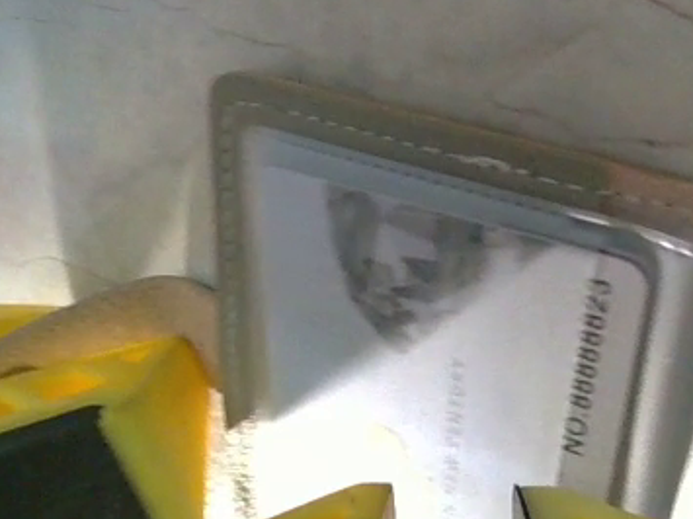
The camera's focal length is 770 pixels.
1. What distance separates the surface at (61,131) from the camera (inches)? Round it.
6 inches.
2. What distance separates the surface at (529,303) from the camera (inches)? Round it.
4 inches.
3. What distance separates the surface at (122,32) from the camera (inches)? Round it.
5 inches.
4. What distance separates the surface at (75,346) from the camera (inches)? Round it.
6 inches.
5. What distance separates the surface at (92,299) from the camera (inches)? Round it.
6 inches.
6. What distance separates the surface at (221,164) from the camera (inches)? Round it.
5 inches.
